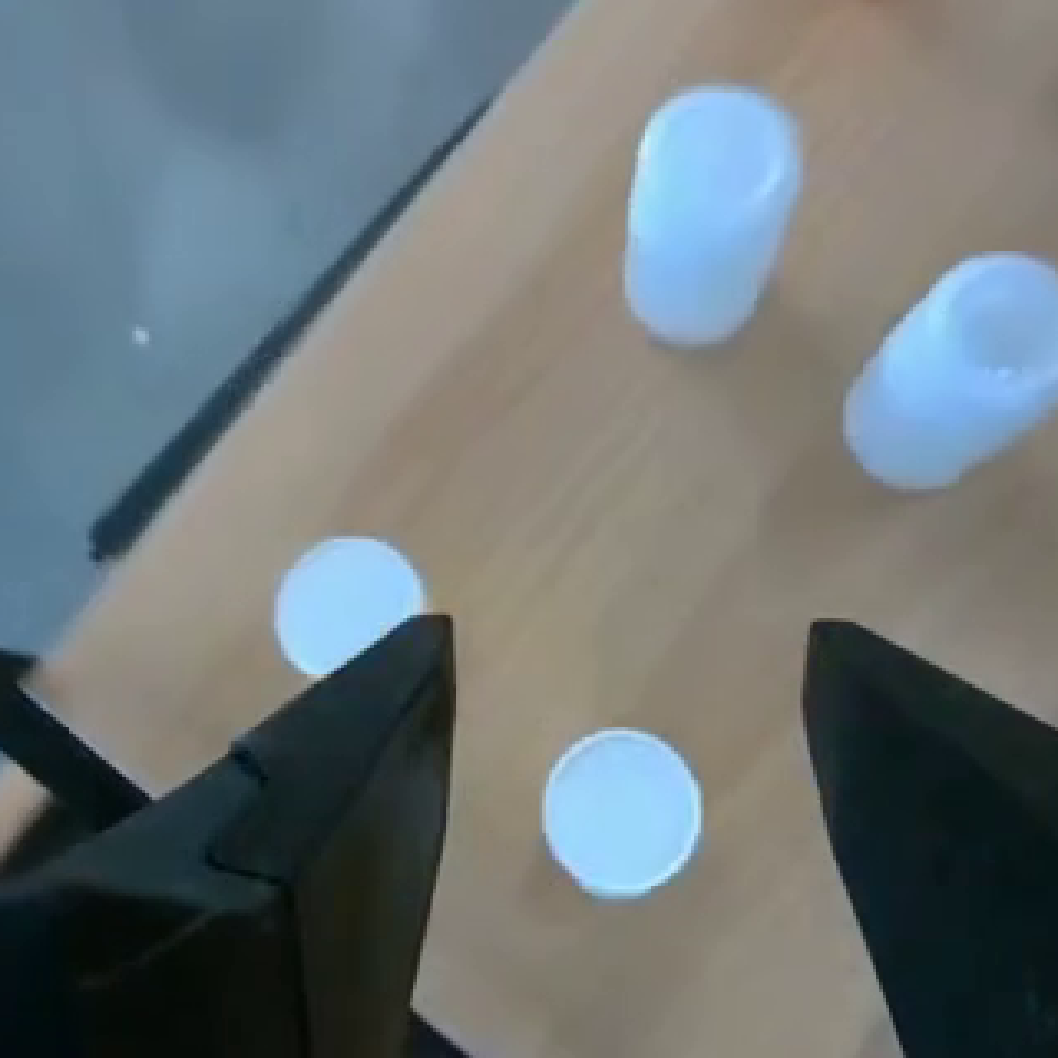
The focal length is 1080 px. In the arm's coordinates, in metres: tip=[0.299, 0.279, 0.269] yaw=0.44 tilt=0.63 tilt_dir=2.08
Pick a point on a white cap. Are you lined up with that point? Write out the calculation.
White cap: pixel (623, 788)
Where the gripper would land if lowered straight down: (635, 719)
Offset right in the image ≈ -0.003 m
Offset up in the image ≈ -0.011 m
Image right, in the arm's axes = (cos(yaw), sin(yaw)) = (cos(0.44), sin(0.44)) = (0.905, 0.426)
Image up, in the arm's axes = (-sin(yaw), cos(yaw)) = (-0.426, 0.905)
Move = offset right × image right + offset up × image up = -0.003 × (0.905, 0.426) + (-0.011) × (-0.426, 0.905) = (0.002, -0.011) m
Target = tip + move = (0.299, 0.279) + (0.002, -0.011) = (0.301, 0.268) m
Distance to move = √(0.002² + (-0.011)²) = 0.011 m
Lined up (within 0.02 m)? 0.011 < 0.02, so yes
